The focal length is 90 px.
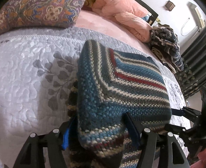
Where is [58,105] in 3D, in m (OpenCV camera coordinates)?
(-0.081, 0.037, 0.138)

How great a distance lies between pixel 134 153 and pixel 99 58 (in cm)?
15.6

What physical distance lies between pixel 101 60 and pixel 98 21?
57.5 cm

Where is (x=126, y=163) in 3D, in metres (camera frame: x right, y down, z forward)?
(0.034, 0.107, 0.077)

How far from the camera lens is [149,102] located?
5.11 inches

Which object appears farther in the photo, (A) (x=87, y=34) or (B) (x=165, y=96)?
(A) (x=87, y=34)

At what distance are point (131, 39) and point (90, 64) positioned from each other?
0.581 metres

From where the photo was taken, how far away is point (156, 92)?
14.9 cm

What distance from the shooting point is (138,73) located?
0.535 ft

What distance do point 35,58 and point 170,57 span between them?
0.891 metres

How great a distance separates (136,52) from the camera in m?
0.438

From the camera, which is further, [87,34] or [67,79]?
[87,34]

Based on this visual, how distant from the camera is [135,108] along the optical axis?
116 mm

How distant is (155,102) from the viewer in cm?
13.3

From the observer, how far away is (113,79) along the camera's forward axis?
0.128 m

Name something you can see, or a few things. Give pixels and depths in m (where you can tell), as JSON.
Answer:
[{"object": "paisley pillow", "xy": [35, 10]}, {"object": "striped knit garment", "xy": [122, 82], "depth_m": 0.133}, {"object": "bunched pink blanket", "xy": [126, 14]}, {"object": "grey quilted bedspread", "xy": [24, 65]}]

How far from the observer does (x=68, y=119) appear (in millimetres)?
132

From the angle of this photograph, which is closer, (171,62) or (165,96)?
(165,96)
